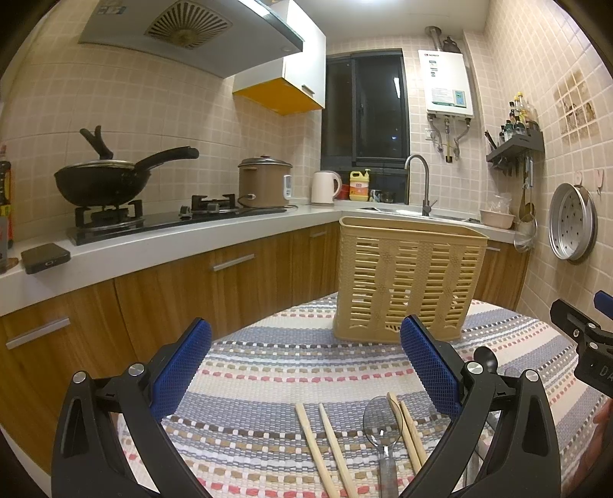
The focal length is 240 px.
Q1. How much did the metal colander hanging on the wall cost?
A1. The photo can't tell us what the colander cost.

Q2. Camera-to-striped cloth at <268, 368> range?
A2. 23.7 centimetres.

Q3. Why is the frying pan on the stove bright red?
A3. The pan on the stove is actually black, not bright red.

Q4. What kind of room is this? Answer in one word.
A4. Kitchen

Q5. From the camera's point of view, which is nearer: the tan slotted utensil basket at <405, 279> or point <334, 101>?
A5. The tan slotted utensil basket at <405, 279>.

